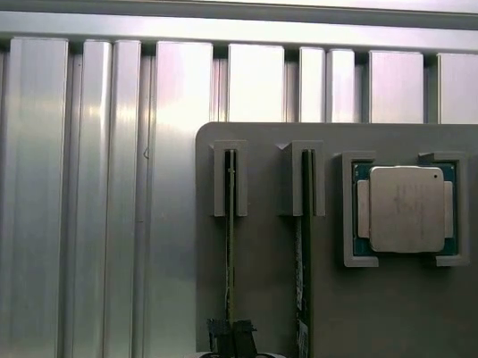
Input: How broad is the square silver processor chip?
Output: approximately 3.8 centimetres
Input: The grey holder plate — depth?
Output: approximately 18.1 centimetres
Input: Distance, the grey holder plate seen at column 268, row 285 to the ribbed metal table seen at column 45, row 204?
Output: approximately 12.6 centimetres
